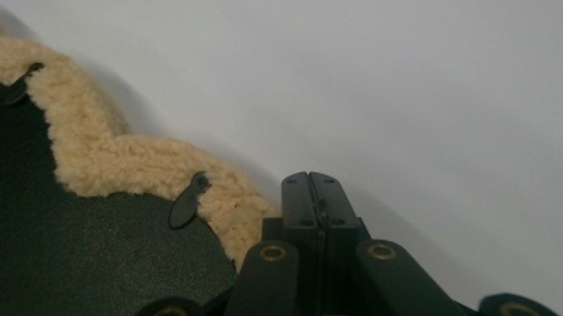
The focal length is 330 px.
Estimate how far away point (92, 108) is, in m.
0.166
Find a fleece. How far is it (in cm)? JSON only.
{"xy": [111, 160], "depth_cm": 15.6}
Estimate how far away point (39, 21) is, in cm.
19.7
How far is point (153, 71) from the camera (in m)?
0.177
